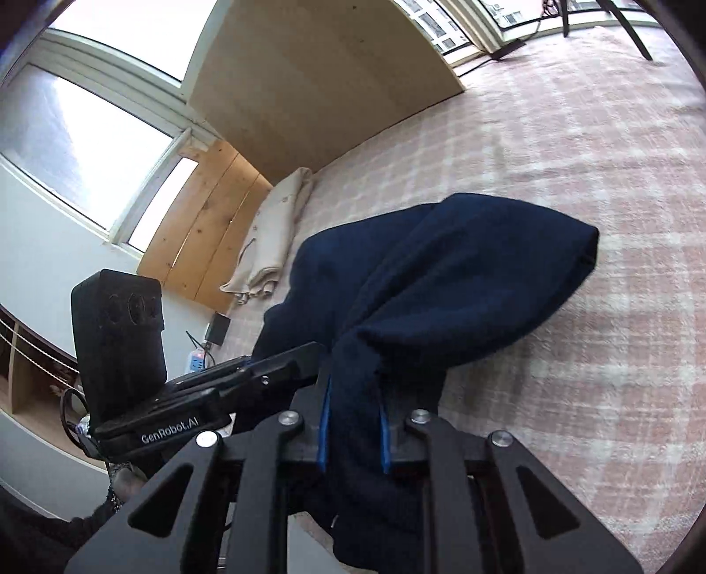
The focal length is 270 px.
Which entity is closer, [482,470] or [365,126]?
[482,470]

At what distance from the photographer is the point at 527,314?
8.6cm

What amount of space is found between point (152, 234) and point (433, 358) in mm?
751

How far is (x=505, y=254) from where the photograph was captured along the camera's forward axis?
96 millimetres

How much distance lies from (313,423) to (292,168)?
2.099 feet

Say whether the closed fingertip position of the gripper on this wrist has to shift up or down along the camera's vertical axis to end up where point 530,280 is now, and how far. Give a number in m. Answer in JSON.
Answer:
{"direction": "up", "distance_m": 0.042}

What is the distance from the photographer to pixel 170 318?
1.865 feet

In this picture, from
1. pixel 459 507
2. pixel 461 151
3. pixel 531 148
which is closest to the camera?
pixel 459 507

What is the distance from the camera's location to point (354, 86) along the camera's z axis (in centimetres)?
35.8

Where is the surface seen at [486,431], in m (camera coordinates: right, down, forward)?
(0.076, 0.080, 0.131)

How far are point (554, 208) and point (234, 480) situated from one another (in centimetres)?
22.7

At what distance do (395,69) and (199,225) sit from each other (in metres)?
0.568

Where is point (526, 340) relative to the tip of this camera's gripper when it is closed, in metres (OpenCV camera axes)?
(0.101, -0.009, 0.009)

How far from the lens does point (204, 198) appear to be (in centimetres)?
60.6

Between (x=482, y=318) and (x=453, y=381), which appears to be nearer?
(x=482, y=318)

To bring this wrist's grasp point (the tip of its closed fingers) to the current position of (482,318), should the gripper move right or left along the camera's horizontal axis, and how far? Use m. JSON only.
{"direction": "right", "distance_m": 0.044}

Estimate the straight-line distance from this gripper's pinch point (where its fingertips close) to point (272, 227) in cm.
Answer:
40.0

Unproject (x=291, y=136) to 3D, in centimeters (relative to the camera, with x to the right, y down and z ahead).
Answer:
(-13.8, -34.0, 50.8)

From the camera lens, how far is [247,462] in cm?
5.3

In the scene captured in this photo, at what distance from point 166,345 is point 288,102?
624 millimetres

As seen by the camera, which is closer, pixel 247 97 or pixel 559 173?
pixel 559 173

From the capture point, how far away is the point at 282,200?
0.491 meters

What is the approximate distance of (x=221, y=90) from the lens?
43.7 centimetres

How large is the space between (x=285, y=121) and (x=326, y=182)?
0.559 feet

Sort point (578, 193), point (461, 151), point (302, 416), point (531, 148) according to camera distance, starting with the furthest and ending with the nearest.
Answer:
1. point (461, 151)
2. point (531, 148)
3. point (578, 193)
4. point (302, 416)

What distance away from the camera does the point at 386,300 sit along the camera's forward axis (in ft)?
0.378

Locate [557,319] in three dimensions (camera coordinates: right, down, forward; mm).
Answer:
(118, 15, 128)
